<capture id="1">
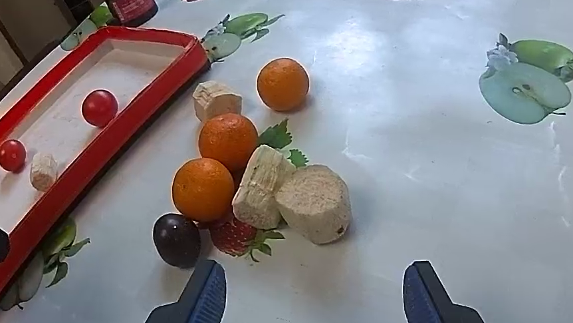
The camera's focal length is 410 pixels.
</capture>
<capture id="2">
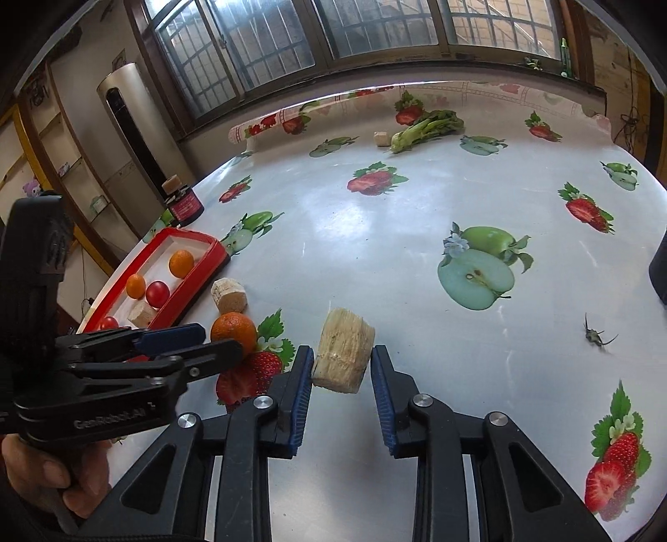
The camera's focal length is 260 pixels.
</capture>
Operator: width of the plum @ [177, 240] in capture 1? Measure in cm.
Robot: 2.9 centimetres
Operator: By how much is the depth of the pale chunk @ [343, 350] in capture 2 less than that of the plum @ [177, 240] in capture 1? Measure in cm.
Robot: 9.1 centimetres
